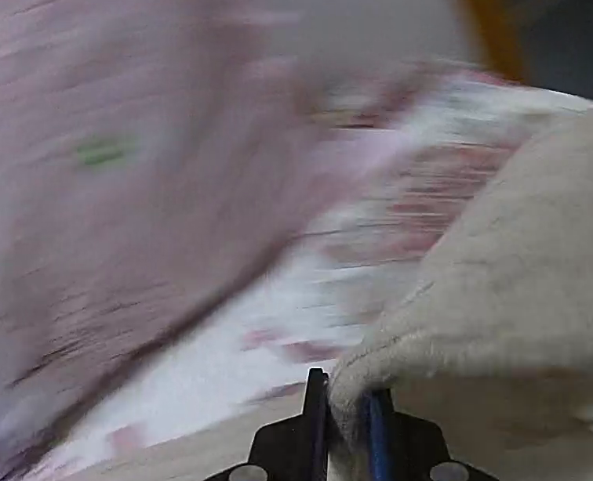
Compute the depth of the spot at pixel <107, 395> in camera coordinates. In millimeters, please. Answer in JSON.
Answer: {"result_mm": 285}
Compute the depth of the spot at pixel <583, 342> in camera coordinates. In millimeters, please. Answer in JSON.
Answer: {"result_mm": 96}
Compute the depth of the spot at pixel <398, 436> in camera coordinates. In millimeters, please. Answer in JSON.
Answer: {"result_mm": 87}
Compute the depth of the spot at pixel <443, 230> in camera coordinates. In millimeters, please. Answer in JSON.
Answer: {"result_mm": 223}
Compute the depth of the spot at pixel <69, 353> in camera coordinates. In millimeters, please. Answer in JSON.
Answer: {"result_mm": 285}
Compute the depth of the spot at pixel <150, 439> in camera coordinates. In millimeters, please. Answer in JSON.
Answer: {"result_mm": 234}
